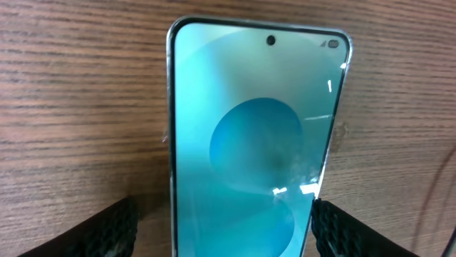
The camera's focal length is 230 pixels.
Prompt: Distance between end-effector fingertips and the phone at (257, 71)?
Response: 5.7 centimeters

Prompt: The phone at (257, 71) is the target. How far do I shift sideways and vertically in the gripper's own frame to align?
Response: right: 1.1 centimeters, up: 5.4 centimeters

